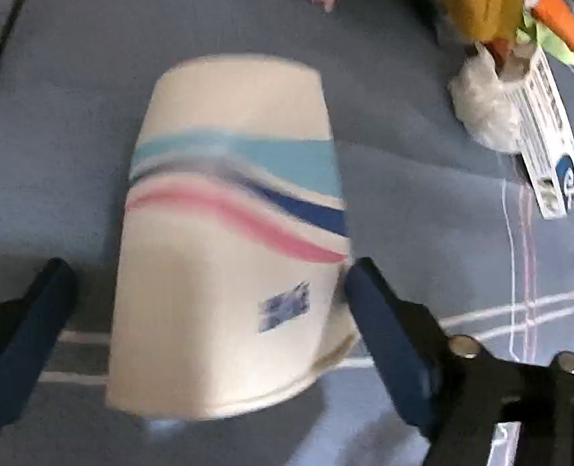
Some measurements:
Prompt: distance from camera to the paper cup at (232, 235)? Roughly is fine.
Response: 10 centimeters

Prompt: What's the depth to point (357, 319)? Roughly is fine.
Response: 11 centimeters

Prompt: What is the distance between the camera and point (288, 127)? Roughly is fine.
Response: 11 centimeters

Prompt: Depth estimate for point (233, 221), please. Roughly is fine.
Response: 10 centimeters

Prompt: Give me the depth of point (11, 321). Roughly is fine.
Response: 7 centimeters

